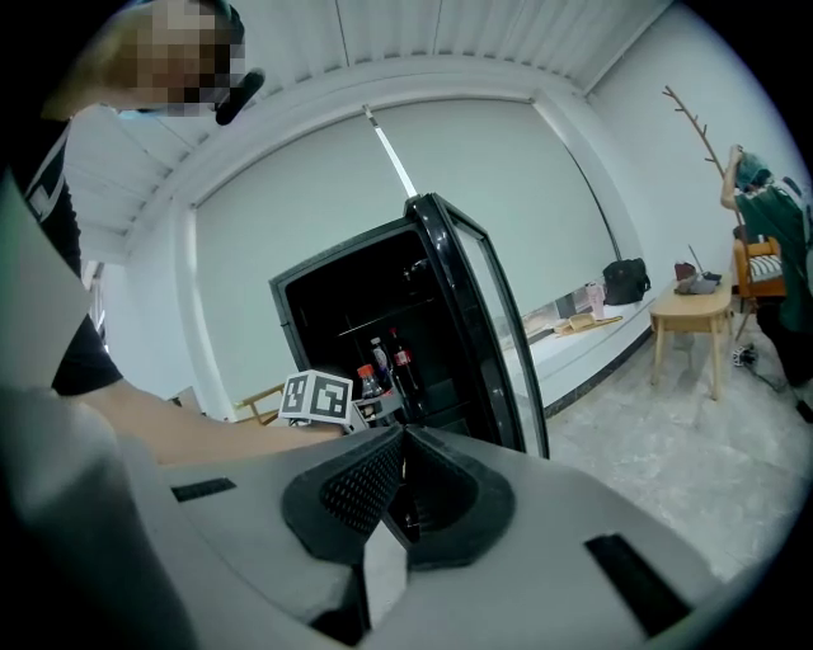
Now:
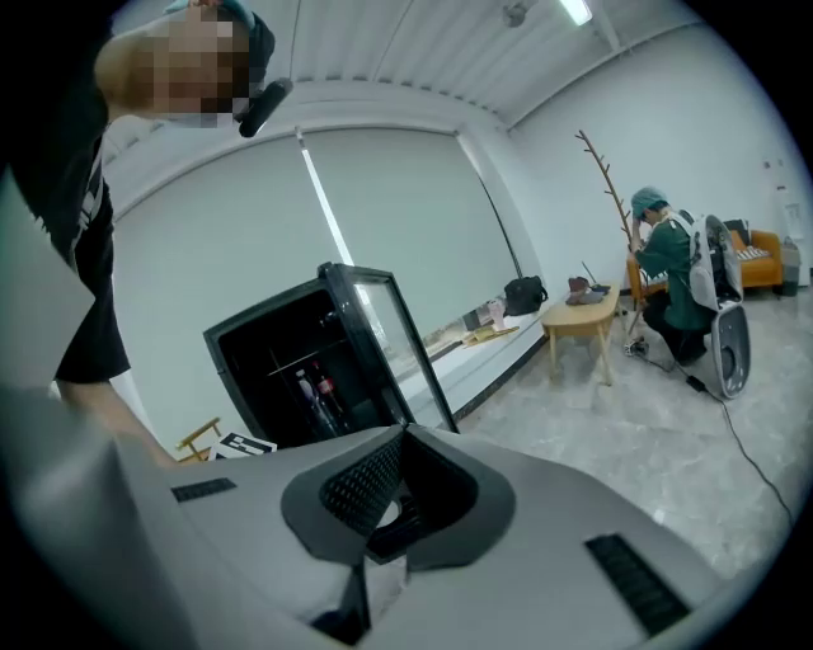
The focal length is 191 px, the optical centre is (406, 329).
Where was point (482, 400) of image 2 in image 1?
[570, 401]
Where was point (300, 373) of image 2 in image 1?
[375, 341]
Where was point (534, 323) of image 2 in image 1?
[637, 314]
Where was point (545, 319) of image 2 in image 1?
[652, 308]
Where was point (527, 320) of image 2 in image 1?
[630, 310]
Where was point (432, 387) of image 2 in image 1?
[526, 374]
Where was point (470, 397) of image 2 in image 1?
[558, 396]
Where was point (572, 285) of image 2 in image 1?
[679, 271]
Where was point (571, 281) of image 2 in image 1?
[677, 267]
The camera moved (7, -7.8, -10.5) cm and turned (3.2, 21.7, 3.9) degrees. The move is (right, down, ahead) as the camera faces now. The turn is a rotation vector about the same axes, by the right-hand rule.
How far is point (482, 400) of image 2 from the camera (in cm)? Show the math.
Same point in image 1: (570, 401)
Lens distortion: too large to triangulate
Estimated depth ≈ 133.9 cm
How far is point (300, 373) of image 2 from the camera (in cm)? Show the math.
Same point in image 1: (375, 341)
Lens distortion: too large to triangulate
Estimated depth ≈ 66.8 cm
